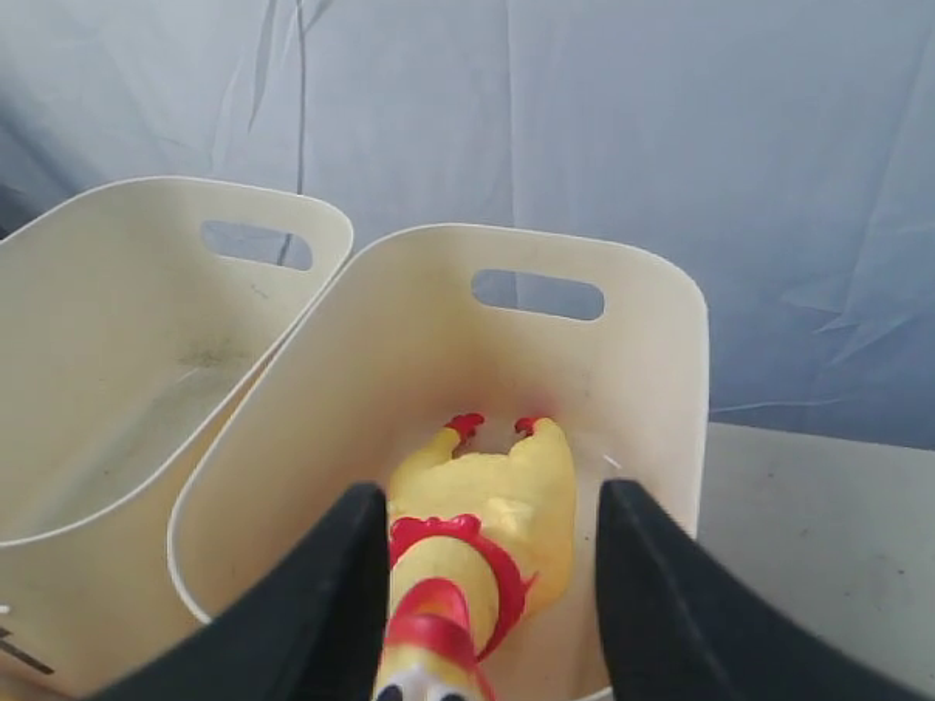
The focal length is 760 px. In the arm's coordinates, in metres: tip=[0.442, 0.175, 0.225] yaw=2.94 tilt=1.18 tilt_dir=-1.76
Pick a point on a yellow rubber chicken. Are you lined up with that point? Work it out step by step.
Yellow rubber chicken: pixel (483, 520)
Spot straight below the gripper: (489, 635)
Error right in the image ≈ -0.003 m
Error up in the image ≈ 0.092 m
Image right, in the arm's axes = (cos(yaw), sin(yaw)) = (cos(2.94), sin(2.94)) = (-0.980, 0.200)
Image up, in the arm's axes = (-sin(yaw), cos(yaw)) = (-0.200, -0.980)
Move = error right * image right + error up * image up = -0.003 * (-0.980, 0.200) + 0.092 * (-0.200, -0.980) = (-0.015, -0.091) m
New position = tip + move = (0.442, 0.175) + (-0.015, -0.091) = (0.427, 0.084) m
Distance to move = sqrt((-0.015)^2 + (-0.091)^2) = 0.092 m
Lined up (within 0.02 m)? 0.092 >= 0.02, so no
